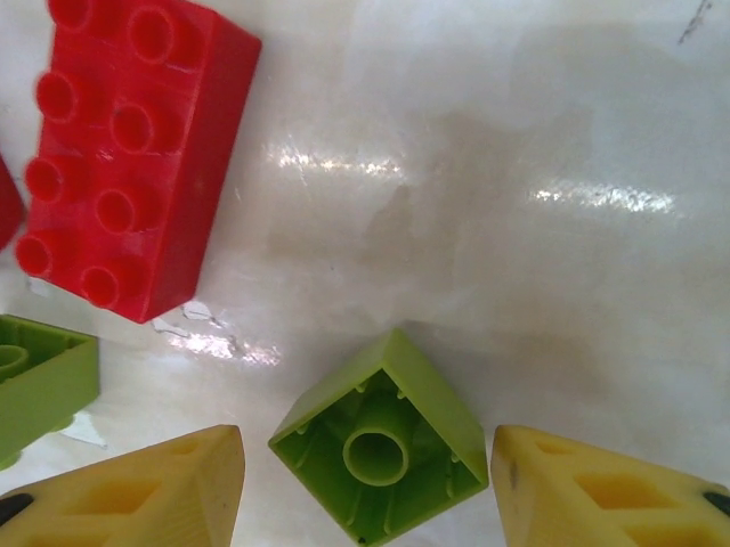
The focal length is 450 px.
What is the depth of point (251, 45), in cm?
9.1
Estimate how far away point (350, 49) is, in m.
0.091
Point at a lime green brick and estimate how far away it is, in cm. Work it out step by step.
Position in the image: (361, 458)
Endpoints: (320, 501), (454, 392)
Size in pixels = √((454 − 320)² + (501 − 392)²) = 173 px
Real size ≈ 3.7 cm
Depth = focal length × real size / size in pixels = 450 × 3.7 / 173 = 9.6 cm
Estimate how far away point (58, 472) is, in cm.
13.6
